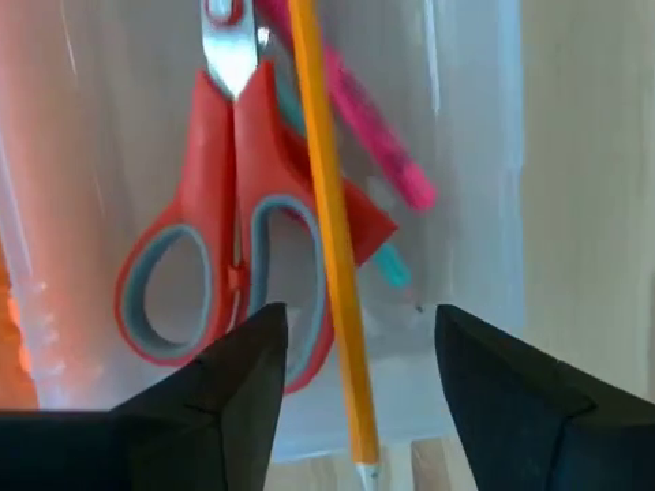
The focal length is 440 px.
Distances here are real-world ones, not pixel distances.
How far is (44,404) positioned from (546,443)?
0.165 metres

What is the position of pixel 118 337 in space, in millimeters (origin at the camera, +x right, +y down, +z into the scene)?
(-75, 33, 157)

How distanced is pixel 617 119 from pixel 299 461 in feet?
0.563

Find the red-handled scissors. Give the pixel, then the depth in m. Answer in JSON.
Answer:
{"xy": [232, 232], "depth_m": 0.130}

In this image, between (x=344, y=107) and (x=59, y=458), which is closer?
(x=59, y=458)

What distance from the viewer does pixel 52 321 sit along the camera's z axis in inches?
6.08

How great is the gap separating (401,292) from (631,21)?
0.401 ft

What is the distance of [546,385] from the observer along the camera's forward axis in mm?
66

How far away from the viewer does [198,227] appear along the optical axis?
12.8 centimetres

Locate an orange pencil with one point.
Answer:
[326,232]

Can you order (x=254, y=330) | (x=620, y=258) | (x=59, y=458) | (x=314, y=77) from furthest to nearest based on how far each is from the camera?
1. (x=620, y=258)
2. (x=314, y=77)
3. (x=254, y=330)
4. (x=59, y=458)

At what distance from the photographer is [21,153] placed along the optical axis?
14.6 centimetres

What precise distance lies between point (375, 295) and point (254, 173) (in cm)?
6.5

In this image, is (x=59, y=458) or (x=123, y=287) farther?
(x=123, y=287)

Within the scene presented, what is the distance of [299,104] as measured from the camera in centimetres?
13.0

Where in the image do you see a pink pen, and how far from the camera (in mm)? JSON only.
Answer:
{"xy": [360, 115], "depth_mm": 138}

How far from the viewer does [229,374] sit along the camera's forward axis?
0.224ft

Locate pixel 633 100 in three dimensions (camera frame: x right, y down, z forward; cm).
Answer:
(10.8, -5.1, 15.4)

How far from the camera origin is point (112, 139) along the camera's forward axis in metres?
0.147

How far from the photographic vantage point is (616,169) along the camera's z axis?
0.517 ft
